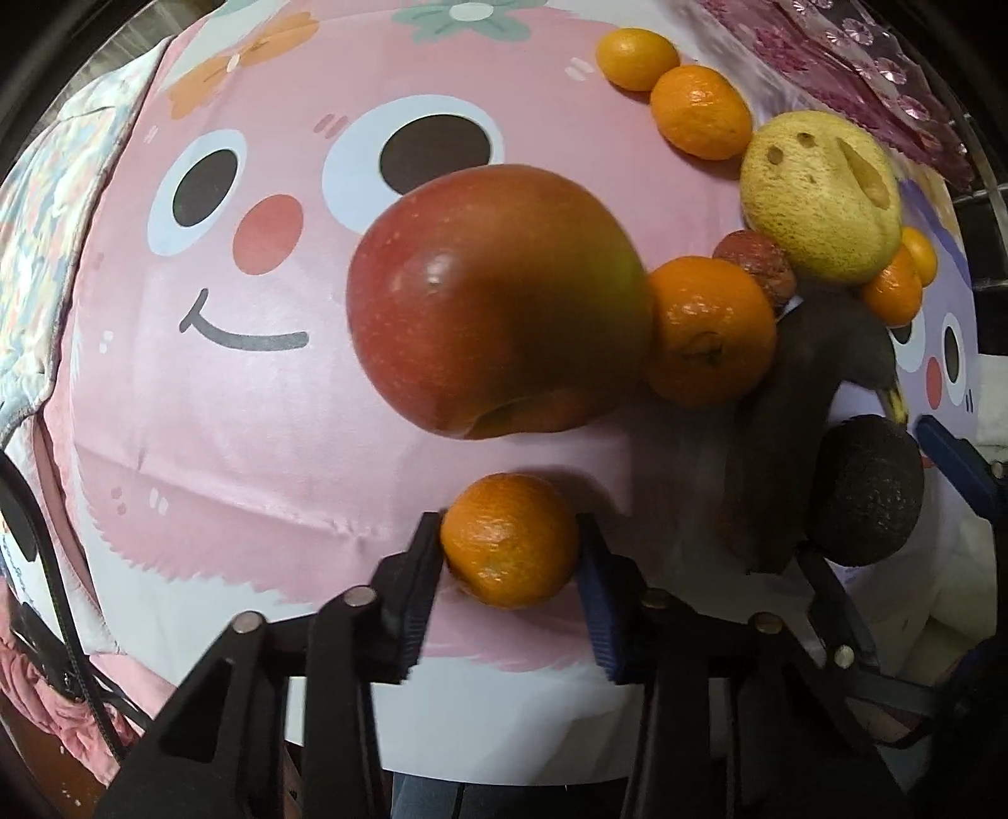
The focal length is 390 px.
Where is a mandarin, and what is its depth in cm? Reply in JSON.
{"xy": [509, 541], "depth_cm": 9.4}
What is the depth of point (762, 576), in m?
0.130
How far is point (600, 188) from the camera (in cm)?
11.4
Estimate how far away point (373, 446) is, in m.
0.122
